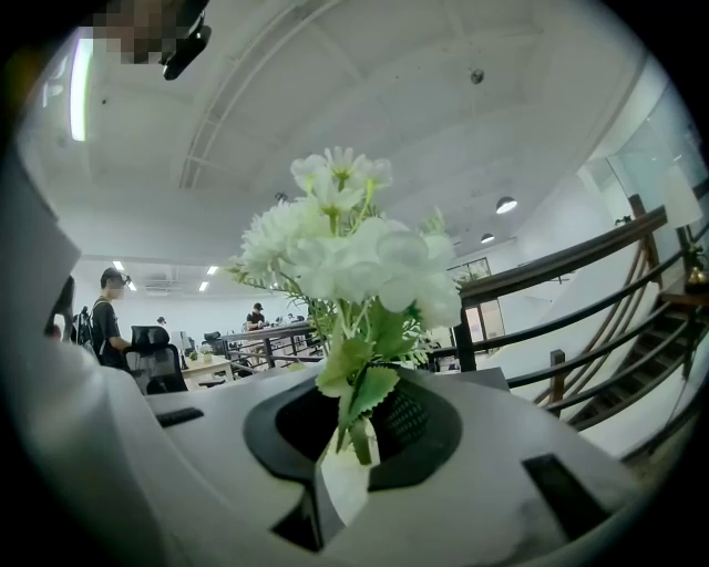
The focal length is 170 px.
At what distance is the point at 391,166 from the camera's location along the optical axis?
305.7cm

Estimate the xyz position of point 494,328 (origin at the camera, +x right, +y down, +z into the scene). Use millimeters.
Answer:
(5975, 2088, 5886)

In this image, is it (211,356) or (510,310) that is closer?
(211,356)

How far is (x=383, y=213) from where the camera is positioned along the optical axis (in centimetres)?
460.3

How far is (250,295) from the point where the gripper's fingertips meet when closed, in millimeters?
7264

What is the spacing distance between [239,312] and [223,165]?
18.763 feet

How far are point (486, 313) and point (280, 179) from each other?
8688 mm

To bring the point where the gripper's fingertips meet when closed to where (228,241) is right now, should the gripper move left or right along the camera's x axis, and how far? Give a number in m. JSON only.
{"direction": "left", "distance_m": 2.286}

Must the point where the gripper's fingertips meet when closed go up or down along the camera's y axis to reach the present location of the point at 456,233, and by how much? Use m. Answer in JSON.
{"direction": "up", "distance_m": 1.884}

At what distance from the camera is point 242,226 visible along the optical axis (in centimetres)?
276.4

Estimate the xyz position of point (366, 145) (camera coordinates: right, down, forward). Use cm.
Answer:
(17.9, -238.6, 250.8)

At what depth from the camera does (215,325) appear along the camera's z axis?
5185 millimetres

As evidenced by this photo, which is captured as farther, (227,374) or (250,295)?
(250,295)

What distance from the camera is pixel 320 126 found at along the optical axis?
6.497 ft

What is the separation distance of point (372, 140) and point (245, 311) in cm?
712.2

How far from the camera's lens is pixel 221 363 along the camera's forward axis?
1.318 m

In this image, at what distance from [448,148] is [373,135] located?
5.344 ft

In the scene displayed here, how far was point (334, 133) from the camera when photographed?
214.9 cm

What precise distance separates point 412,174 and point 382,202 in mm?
1055

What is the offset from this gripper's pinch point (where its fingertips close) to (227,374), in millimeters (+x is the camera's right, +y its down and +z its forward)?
(-1254, 881, 1175)

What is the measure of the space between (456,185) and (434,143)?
162.1cm

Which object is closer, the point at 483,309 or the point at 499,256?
the point at 499,256

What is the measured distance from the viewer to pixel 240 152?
6.290 ft

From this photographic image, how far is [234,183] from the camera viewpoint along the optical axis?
2406 mm

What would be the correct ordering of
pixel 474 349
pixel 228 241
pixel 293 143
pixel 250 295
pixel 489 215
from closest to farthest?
pixel 474 349 < pixel 293 143 < pixel 228 241 < pixel 489 215 < pixel 250 295

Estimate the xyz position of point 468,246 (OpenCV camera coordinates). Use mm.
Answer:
(4294, -1292, 5683)

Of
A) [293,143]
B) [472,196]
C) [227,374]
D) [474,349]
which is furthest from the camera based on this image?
[472,196]
